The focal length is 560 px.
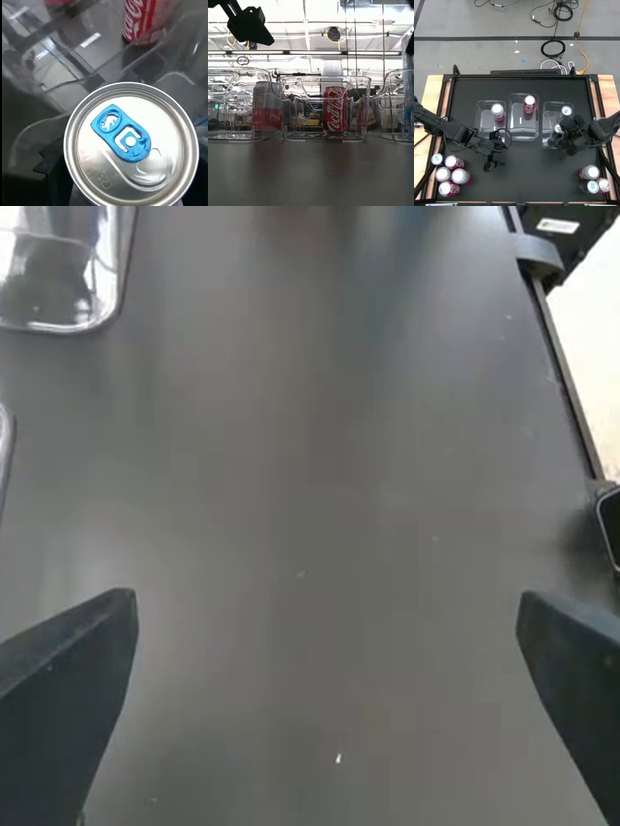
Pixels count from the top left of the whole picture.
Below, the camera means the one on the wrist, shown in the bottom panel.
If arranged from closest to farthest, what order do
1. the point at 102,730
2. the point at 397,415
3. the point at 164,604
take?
the point at 102,730, the point at 164,604, the point at 397,415

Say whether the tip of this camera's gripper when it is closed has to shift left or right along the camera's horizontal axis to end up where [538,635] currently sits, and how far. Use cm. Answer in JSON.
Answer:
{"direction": "right", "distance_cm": 3.9}

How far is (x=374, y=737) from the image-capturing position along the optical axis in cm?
23.6

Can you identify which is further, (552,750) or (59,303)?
(59,303)

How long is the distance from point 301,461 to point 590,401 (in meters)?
1.38

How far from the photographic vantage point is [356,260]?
1.167 feet

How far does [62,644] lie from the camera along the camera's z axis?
0.08 meters

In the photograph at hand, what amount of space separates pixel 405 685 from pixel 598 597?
0.385ft

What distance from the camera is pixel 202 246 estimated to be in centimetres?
33.3

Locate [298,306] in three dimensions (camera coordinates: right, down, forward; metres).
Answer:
(-0.007, -0.123, 0.328)

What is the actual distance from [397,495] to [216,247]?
7.40 inches

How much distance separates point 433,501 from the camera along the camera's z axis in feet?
0.96

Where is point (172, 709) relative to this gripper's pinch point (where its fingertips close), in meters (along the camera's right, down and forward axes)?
(-0.061, 0.058, 0.113)

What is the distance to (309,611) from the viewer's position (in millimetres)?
253

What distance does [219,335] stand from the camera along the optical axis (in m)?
0.31

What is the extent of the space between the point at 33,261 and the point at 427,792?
1.094 feet

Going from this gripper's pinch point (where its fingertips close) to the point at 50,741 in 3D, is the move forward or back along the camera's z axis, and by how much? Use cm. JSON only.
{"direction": "back", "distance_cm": 3.5}

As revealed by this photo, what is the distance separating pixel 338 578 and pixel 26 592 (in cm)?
13.7

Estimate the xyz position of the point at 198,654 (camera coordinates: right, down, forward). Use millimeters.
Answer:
(-47, 59, 234)

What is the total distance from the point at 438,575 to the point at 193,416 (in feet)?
0.48

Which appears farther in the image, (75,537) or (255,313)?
(255,313)

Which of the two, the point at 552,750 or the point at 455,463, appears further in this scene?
the point at 455,463

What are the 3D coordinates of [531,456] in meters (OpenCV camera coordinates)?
(0.124, -0.033, 0.319)

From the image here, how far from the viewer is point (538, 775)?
24.4 cm

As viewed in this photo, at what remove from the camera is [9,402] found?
26.3cm

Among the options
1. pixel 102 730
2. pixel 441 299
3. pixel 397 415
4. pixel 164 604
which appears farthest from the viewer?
pixel 441 299

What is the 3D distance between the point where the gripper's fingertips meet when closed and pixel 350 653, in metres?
0.15
